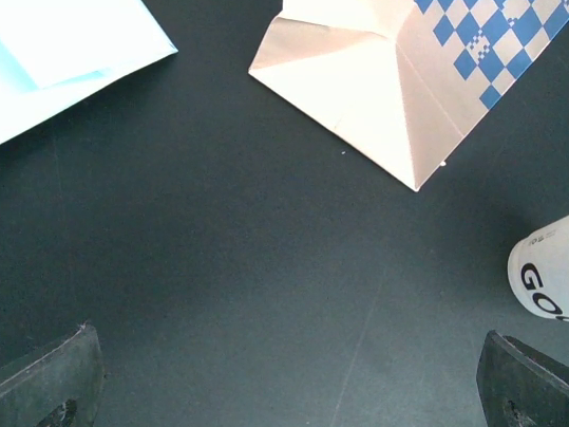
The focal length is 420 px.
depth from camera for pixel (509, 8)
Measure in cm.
It's about 17.7 cm away.
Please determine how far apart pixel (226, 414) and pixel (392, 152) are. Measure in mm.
Approximately 198 mm.
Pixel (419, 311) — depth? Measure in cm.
Roughly 27.5 cm from the viewpoint.
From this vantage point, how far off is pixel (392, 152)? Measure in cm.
The camera is 28.9 cm from pixel (392, 152).
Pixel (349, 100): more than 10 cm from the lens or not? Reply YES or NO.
YES.
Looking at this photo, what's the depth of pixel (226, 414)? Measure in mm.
I'd say 236 mm.
